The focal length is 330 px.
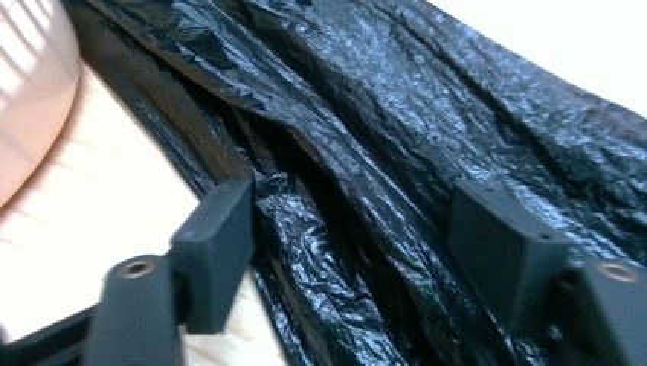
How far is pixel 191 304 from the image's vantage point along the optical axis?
7.3 cm

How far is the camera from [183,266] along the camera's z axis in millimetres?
72

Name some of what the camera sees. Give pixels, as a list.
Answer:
- bag [428,115]

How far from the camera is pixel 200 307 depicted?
7.3 cm
